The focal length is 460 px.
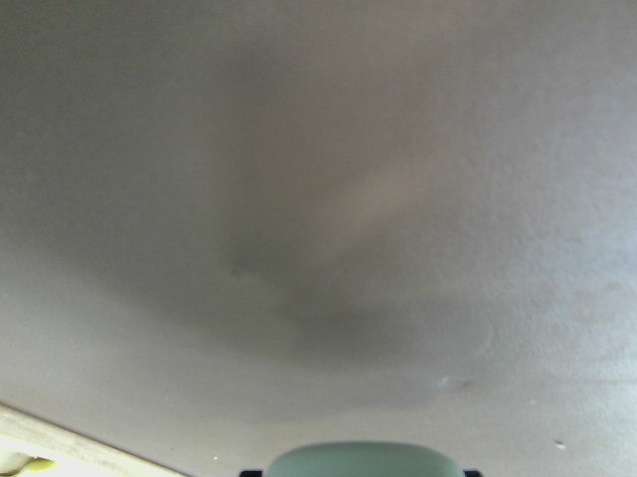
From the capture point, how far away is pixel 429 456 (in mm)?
124

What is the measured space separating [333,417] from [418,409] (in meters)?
0.040

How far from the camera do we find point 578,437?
167 mm

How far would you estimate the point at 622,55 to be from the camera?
6.1 centimetres

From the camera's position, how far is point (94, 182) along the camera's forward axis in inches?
3.89

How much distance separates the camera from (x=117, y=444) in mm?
302

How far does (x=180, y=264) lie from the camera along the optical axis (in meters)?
0.119

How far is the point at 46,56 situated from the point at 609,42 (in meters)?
0.084

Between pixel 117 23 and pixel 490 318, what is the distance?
0.101 metres

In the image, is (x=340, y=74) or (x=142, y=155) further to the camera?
(x=142, y=155)

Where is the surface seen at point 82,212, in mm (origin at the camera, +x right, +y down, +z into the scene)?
(-56, -6, 108)

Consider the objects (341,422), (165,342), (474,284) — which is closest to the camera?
(474,284)

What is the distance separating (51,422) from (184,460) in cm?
8.7

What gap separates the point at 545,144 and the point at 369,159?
28 mm

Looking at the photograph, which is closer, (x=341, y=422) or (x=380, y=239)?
(x=380, y=239)

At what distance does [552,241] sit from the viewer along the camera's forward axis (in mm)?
90

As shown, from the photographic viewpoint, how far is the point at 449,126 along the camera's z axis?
7.3 cm

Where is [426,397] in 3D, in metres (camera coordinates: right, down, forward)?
(0.037, 0.056, 0.160)

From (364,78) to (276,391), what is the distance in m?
0.140

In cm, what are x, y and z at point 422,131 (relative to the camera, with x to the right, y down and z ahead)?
(1.7, -1.7, 7.5)

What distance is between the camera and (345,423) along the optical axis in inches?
7.72

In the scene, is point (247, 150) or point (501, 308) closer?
point (247, 150)

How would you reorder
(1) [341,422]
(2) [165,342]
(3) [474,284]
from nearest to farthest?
(3) [474,284] → (2) [165,342] → (1) [341,422]
